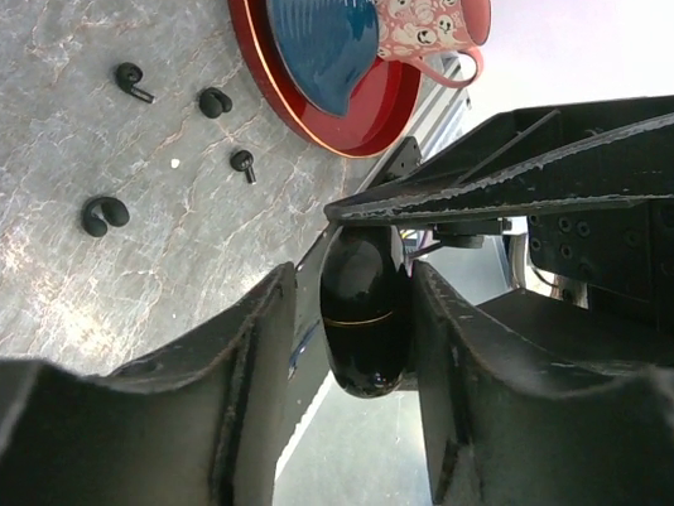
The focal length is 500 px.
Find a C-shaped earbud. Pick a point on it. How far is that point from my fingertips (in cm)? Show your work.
Where the fingertips would meet: at (351, 266), depth ~ 14.9 cm
C-shaped earbud: at (112, 208), depth ~ 30.7 cm
Ahead = object depth - fingertip depth = 30.7 - 14.9 = 15.8 cm
Right of the fingertips ~ -15.1 cm
Down from the fingertips ~ -1.6 cm
Distance = sqrt(ahead**2 + right**2 + down**2) = sqrt(15.8**2 + (-15.1)**2 + (-1.6)**2) = 21.9 cm
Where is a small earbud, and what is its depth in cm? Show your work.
Location: (129, 76)
Opposite edges: (118, 66), (153, 101)
Span in pixels = sqrt((153 - 118)**2 + (101 - 66)**2) = 49 px
Actual span ~ 3.1 cm
Depth = focal length * actual span / span in pixels = 500 * 3.1 / 49 = 31.6 cm
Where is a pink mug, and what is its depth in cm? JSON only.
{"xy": [434, 8], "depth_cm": 48.7}
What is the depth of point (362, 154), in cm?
50.7
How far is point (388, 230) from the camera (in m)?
0.14
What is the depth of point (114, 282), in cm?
31.8
